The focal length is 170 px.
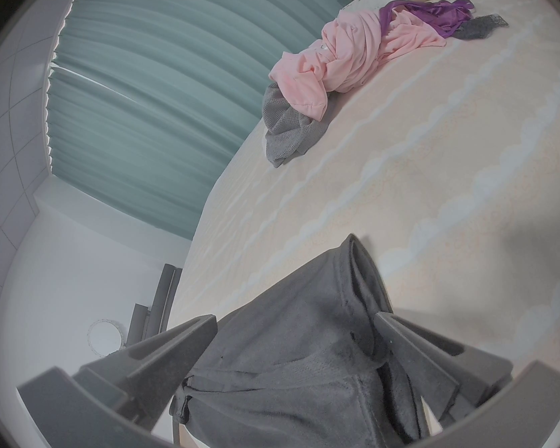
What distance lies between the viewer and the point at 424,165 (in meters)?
0.102

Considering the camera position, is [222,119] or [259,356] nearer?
[259,356]

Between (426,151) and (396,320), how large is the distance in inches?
4.91

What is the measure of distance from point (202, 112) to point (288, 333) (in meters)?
1.684

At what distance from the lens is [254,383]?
12.6 cm

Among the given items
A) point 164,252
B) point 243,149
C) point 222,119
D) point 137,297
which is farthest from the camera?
point 164,252

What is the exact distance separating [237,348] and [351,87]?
1.355 ft

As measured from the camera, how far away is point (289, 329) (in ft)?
0.425

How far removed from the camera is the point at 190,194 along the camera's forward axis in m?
1.954

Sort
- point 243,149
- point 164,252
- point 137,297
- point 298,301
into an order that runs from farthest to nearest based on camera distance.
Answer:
point 164,252 → point 137,297 → point 243,149 → point 298,301

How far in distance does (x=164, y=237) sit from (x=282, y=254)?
279.0 centimetres

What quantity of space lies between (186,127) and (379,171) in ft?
5.719

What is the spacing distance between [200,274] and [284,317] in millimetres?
470

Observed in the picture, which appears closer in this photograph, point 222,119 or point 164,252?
point 222,119

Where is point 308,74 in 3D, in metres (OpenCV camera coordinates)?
(0.037, -0.212, 0.198)

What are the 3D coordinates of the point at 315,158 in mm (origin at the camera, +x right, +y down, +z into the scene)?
(49, -92, 235)

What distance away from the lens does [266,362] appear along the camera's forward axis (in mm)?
129

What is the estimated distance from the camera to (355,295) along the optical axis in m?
0.101

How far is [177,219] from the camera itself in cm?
227.3

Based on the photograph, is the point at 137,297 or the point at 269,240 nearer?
the point at 269,240

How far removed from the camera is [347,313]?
0.099 meters

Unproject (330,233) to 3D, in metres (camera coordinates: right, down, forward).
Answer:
(0.046, 0.008, 0.155)

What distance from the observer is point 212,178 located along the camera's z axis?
178.2 centimetres
